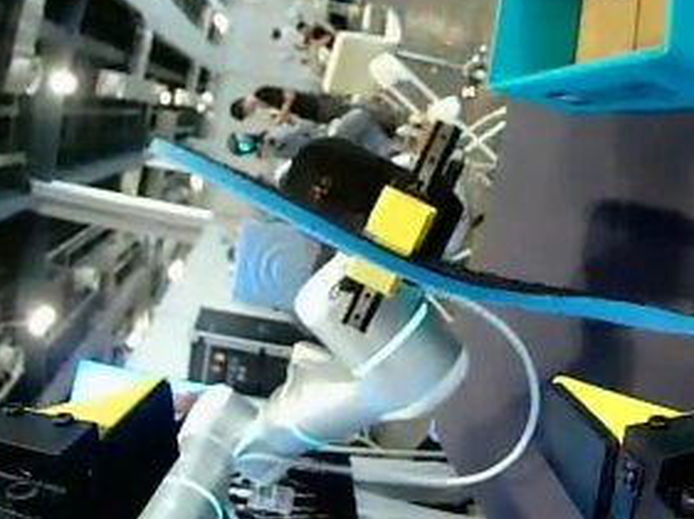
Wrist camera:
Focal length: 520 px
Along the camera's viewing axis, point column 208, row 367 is 4.982 metres out.
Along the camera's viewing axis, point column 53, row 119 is 5.635 metres out.
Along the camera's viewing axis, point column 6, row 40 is 4.555 metres out.
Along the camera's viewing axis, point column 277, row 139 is 3.511 metres out.
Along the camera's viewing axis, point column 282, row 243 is 3.250 metres out.
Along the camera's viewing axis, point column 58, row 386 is 6.012 metres out.
